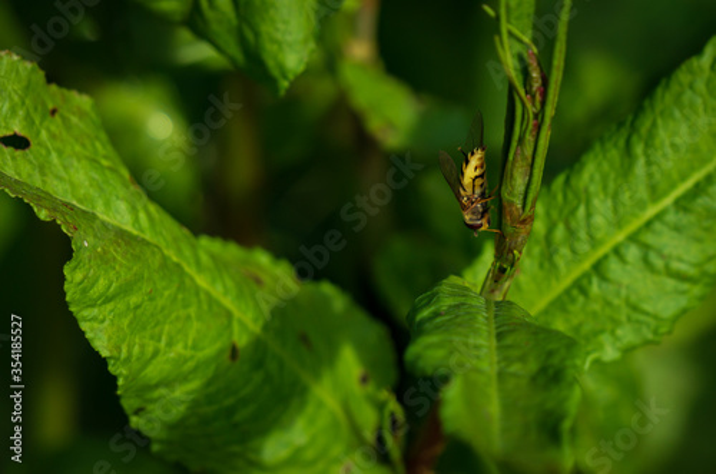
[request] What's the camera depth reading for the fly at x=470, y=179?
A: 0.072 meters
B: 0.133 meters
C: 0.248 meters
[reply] B
